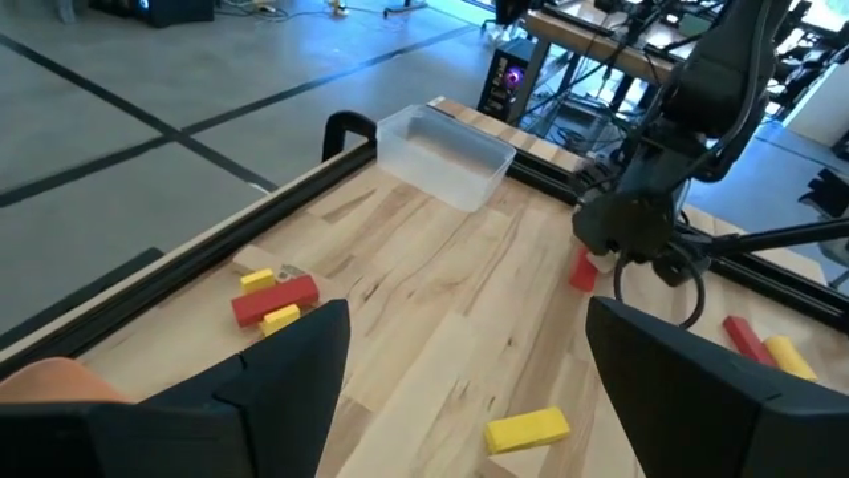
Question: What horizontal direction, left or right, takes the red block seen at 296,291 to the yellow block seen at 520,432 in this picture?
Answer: right

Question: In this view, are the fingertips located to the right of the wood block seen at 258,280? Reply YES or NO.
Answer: YES

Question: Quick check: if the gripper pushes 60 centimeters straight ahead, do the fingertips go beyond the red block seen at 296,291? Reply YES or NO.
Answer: YES

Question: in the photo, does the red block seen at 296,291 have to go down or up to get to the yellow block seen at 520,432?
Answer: down

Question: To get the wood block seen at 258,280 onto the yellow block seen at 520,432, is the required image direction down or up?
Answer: down

